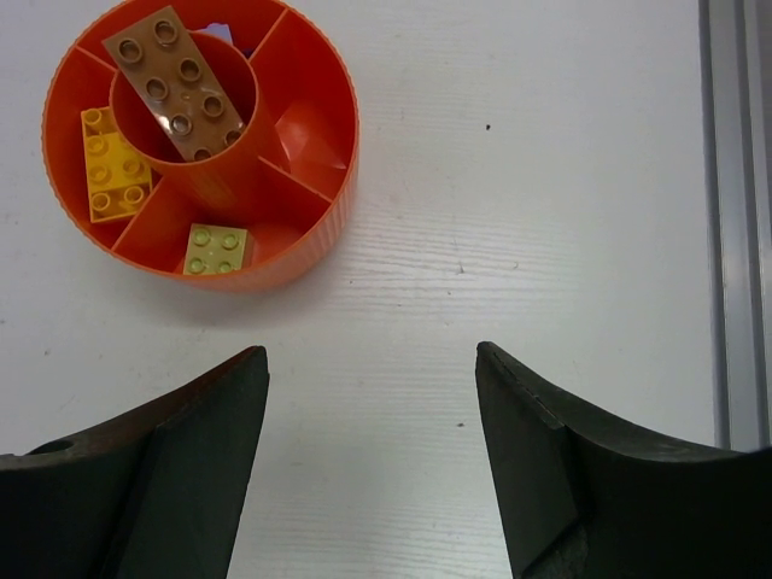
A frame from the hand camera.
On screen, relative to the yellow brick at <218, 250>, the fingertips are lower.
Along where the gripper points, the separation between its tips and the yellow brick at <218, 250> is 0.106m.
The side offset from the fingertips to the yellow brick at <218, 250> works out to 0.088m left.
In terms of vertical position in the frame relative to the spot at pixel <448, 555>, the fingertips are further up.
